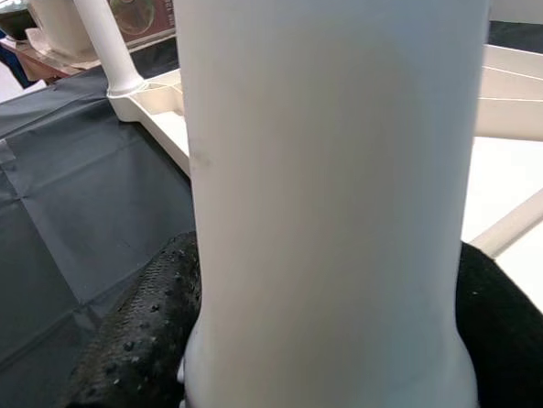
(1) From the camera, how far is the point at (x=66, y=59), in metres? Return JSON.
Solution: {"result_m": 0.832}
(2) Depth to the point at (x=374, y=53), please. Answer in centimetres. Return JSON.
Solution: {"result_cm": 4.9}
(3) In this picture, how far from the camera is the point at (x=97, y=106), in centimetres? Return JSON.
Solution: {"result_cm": 54.6}
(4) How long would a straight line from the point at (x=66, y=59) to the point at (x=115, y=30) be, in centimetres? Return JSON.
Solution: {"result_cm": 49.1}
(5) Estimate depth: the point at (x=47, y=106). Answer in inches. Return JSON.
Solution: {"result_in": 23.1}
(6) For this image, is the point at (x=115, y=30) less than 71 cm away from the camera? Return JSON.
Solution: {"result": true}
